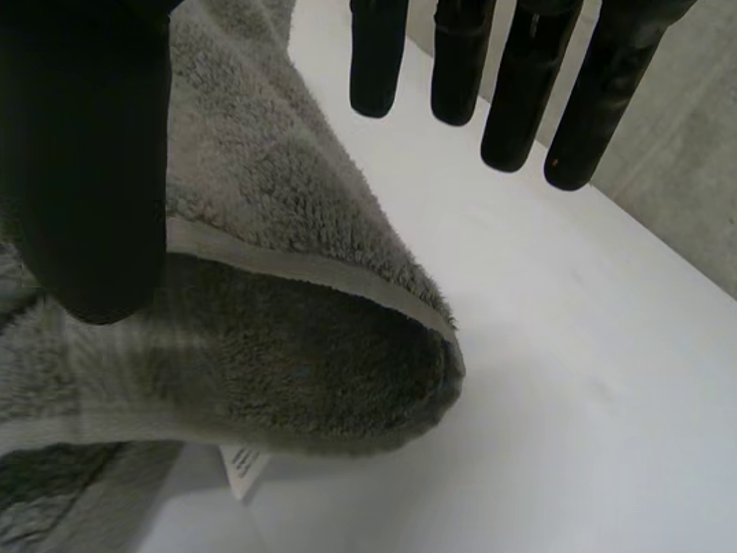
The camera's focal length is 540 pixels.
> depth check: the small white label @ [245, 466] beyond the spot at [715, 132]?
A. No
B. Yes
A.
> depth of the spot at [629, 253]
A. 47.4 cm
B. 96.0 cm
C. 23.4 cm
A.
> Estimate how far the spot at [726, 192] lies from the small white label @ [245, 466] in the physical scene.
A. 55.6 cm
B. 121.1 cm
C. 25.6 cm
A.
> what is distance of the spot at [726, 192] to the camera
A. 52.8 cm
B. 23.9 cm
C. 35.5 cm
A.
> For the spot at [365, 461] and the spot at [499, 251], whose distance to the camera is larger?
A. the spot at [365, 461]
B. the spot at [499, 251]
B.
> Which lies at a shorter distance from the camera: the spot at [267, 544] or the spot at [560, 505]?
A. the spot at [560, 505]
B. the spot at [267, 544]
B.
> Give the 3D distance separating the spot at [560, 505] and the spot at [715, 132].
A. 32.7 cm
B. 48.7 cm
B.
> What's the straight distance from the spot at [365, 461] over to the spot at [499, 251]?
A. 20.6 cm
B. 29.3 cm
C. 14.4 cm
A.
